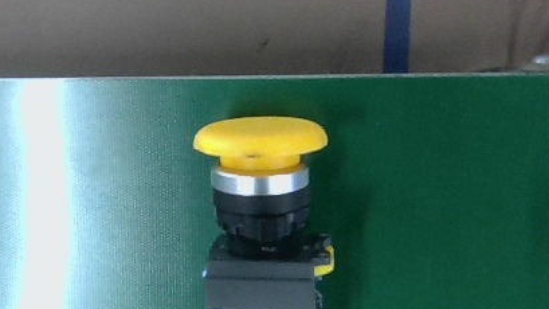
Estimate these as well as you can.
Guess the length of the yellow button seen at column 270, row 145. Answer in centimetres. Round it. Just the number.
4

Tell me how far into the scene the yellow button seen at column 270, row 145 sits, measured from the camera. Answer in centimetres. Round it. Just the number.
18

